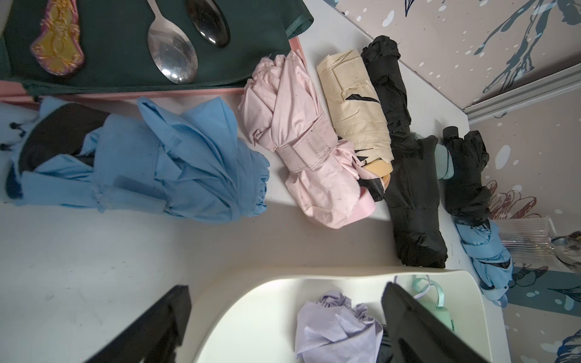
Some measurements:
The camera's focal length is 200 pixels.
is the dark green cloth @ (109, 47) to the right of the robot's gripper? Yes or no? Answer: no
Which way should someone move the flat pink tray @ (158, 94) so it appears centred left-to-right in the photo, with the camera unchanged? Answer: right
